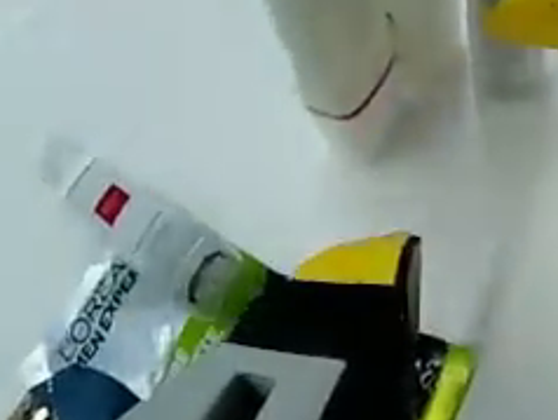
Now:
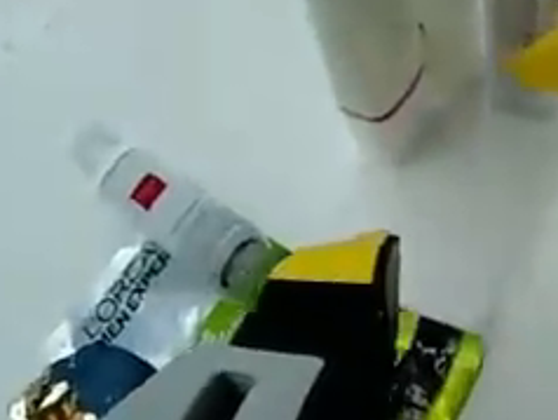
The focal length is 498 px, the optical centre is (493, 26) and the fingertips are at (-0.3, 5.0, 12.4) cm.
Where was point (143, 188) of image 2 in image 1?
[106, 200]
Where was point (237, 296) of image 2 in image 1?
[207, 312]
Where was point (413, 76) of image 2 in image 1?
[383, 70]
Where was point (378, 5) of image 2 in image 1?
out of view
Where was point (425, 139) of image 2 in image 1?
[399, 136]
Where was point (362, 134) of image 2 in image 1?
[331, 134]
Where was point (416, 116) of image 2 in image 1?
[387, 111]
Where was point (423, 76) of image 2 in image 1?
[393, 69]
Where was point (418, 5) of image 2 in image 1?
out of view
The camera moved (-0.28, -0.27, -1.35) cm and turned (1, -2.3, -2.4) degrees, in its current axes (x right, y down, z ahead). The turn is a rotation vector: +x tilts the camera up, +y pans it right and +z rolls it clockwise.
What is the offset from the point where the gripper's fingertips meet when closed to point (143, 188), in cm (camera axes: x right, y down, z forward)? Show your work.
Match in image 1: (106, 200)
Lens distortion: too large to triangulate
Estimated depth ≈ 15.4 cm
Right of the camera ≈ -14.0 cm
Down from the camera ≈ 6.4 cm
Offset = (right, down, depth) - fingertips = (-14.0, 6.4, 15.4) - (-0.3, 5.0, 12.4) = (-13.7, 1.4, 3.0) cm
Between the fingers? no
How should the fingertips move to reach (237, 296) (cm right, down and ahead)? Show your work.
Match in image 1: (207, 312)
Lens distortion: too large to triangulate
Estimated depth ≈ 14.0 cm
Right of the camera ≈ -9.1 cm
Down from the camera ≈ 9.6 cm
Offset = (right, down, depth) - fingertips = (-9.1, 9.6, 14.0) - (-0.3, 5.0, 12.4) = (-8.8, 4.6, 1.6) cm
Between the fingers? no
